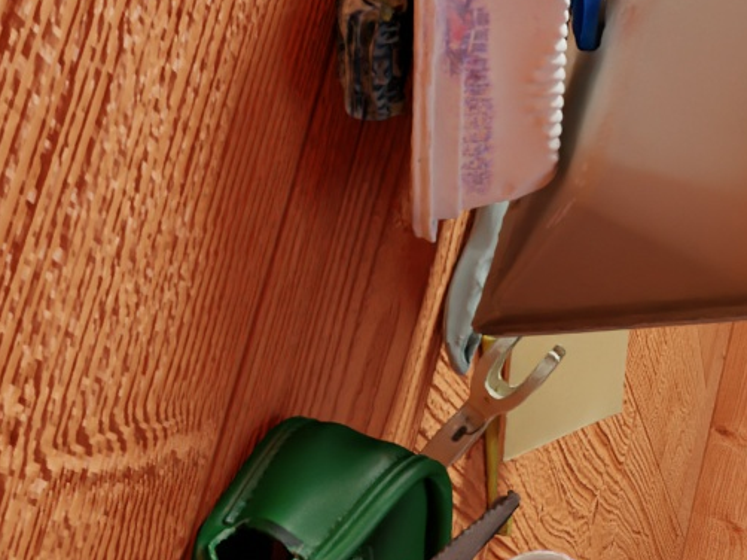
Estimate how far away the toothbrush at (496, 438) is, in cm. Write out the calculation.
Edges: (497, 368), (490, 508)
Physical size across the line of sight ≈ 9.4 cm
Size in the image = √((497 − 490)² + (508 − 368)²) = 140 px
Focal length ≈ 1370 px
Depth = focal length × physical size / size in the image = 1370 × 9.4 / 140 = 92.0 cm
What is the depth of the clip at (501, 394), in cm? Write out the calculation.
Edges: (442, 464), (560, 345)
Physical size across the line of sight ≈ 9.4 cm
Size in the image = √((560 − 442)² + (464 − 345)²) = 168 px
Depth = focal length × physical size / size in the image = 1370 × 9.4 / 168 = 76.7 cm
